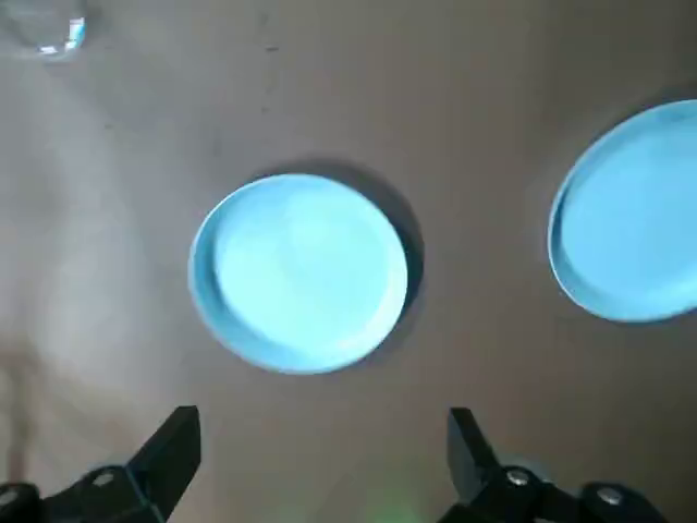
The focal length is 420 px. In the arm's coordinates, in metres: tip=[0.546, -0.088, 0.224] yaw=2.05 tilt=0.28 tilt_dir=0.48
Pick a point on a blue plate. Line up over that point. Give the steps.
Blue plate: at (298, 262)
Where the gripper would land: (340, 229)
Error right in the picture ≈ -0.037 m
Error up in the picture ≈ -0.029 m
Picture right, in the arm's axes = (cos(yaw), sin(yaw)) = (cos(2.05), sin(2.05)) = (-0.461, 0.887)
Picture up, in the arm's axes = (-sin(yaw), cos(yaw)) = (-0.887, -0.461)
Move = error right × picture right + error up × picture up = -0.037 × (-0.461, 0.887) + (-0.029) × (-0.887, -0.461) = (0.043, -0.019) m
New position = tip + move = (0.546, -0.088) + (0.043, -0.019) = (0.589, -0.107) m
Length of the move = √(0.043² + (-0.019)²) = 0.047 m
Lined up to begin with (within 0.02 m)? 0.047 ≥ 0.02, so no
